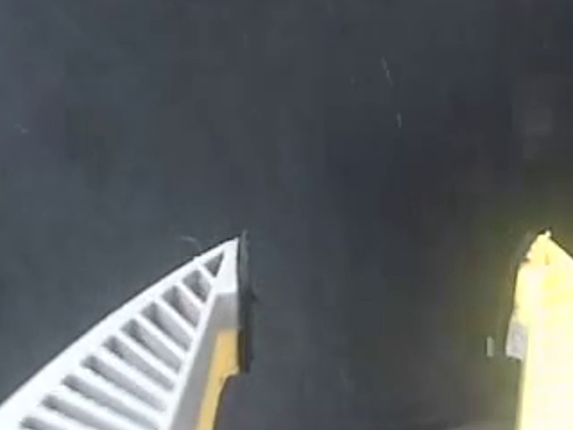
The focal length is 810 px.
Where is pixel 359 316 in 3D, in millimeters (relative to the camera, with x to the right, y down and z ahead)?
(16, 22, 180)

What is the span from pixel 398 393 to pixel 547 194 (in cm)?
5.5

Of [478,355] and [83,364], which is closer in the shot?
[83,364]

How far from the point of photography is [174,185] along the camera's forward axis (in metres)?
0.180

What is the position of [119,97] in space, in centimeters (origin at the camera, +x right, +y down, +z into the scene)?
(-3.7, -2.6, 18.0)

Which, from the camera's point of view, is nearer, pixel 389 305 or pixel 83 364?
pixel 83 364

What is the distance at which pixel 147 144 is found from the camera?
18.0 centimetres

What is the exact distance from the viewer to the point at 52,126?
0.590 ft

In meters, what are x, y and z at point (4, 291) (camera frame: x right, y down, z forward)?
(-0.060, 0.016, 0.180)

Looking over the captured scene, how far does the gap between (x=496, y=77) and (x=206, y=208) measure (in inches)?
2.80

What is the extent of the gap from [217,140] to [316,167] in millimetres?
23

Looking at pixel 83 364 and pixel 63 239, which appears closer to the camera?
pixel 83 364

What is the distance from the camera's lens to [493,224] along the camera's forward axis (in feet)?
0.591

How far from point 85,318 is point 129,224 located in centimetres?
2.2

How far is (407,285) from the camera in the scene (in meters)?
0.180

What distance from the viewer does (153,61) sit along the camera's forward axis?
0.590ft

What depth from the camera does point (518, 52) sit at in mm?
180

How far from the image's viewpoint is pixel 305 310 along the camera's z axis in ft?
0.591

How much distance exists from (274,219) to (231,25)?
1.74 inches

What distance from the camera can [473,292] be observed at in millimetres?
180

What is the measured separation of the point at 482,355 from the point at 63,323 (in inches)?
3.59
